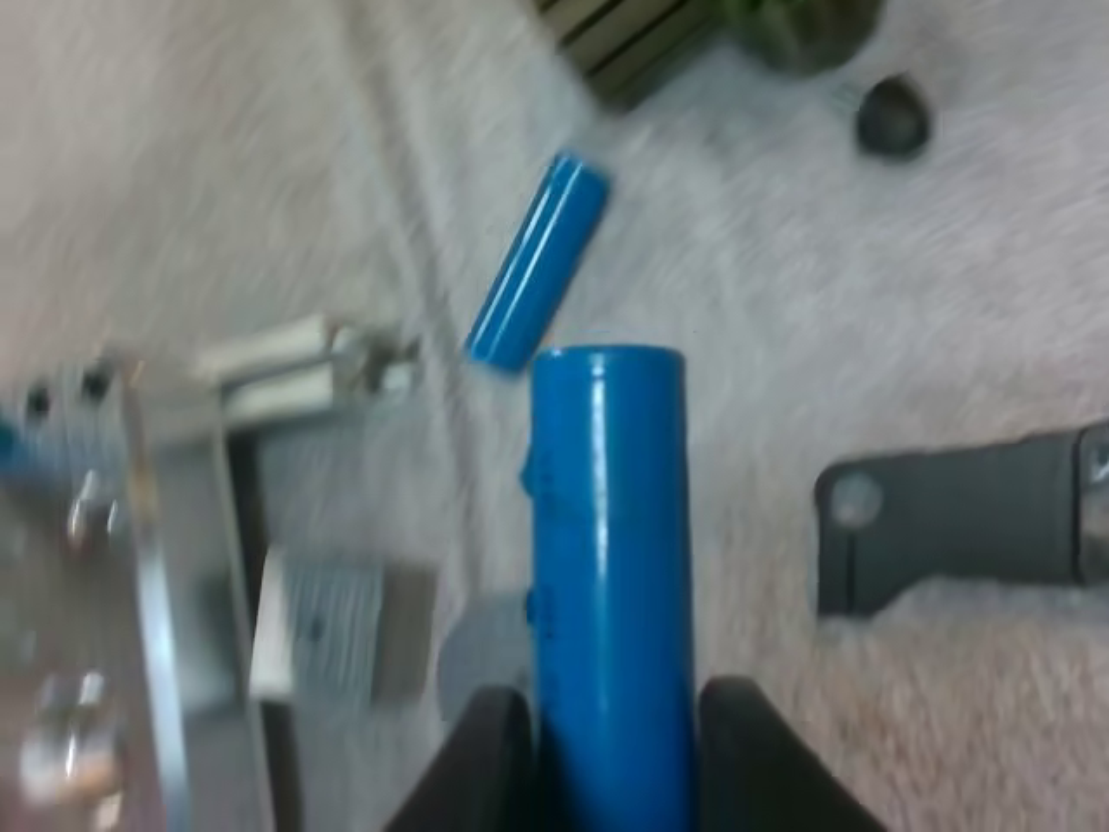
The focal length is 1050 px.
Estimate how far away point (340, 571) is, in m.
0.290
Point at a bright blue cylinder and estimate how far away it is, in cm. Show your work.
Position in the image: (607, 572)
Edges: (530, 591), (689, 587)
Span in the image = √((689 − 530)² + (591 − 587)²) = 159 px
Real span ≈ 1.5 cm
Distance = focal length × real span ÷ span in the image = 1050 × 1.5 ÷ 159 = 9.9 cm
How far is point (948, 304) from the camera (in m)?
0.262
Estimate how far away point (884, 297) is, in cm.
26.8
